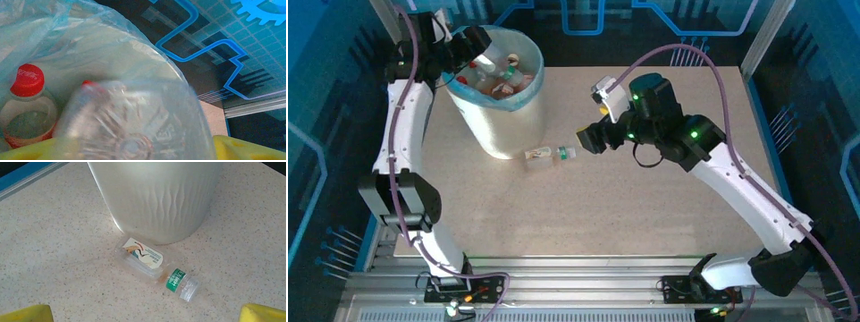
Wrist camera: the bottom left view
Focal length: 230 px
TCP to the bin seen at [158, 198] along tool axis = 263 millimeters
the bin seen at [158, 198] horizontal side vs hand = right
